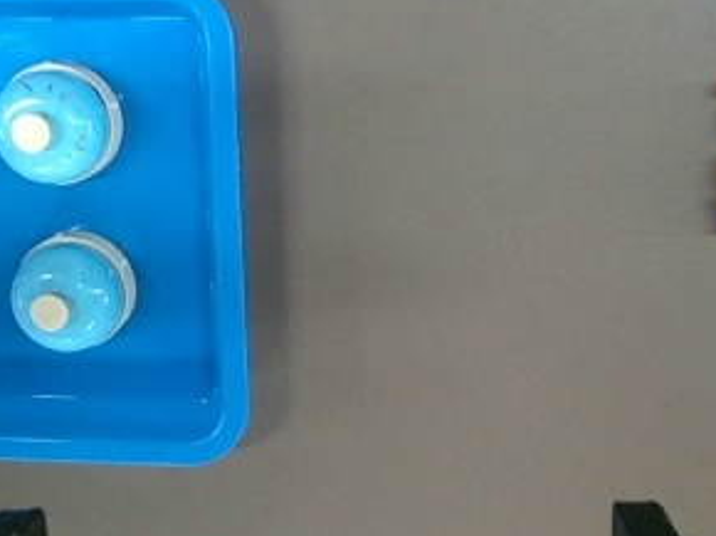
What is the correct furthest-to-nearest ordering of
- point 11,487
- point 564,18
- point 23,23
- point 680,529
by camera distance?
point 11,487 → point 680,529 → point 23,23 → point 564,18

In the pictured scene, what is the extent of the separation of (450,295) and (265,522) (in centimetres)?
17.6

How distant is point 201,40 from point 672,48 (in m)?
0.239

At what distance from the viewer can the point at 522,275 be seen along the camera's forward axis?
0.509m

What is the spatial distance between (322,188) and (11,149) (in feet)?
0.519

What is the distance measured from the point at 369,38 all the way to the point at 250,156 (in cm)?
8.9

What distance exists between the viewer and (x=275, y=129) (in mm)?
502

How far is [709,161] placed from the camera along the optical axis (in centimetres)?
48.0

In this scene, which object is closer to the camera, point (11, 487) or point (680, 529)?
point (680, 529)

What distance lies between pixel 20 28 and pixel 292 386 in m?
0.242

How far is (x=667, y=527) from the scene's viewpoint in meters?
0.140

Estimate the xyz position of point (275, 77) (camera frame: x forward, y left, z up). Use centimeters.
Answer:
(49.4, 4.3, 9.9)

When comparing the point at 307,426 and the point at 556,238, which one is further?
the point at 307,426

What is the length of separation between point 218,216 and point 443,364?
0.147 meters

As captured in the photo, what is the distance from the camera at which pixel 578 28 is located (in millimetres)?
468

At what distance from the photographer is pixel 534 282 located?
509 mm

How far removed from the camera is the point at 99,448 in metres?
0.537

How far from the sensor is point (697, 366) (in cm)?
51.3

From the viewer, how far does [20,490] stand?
584mm

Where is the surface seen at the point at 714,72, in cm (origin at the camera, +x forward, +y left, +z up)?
(46.6, -17.9, 9.8)

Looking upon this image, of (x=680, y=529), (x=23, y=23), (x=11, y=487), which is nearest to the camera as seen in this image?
(x=23, y=23)

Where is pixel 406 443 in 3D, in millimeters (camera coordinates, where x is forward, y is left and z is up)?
(546, -27, -97)

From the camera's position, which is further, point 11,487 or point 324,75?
point 11,487
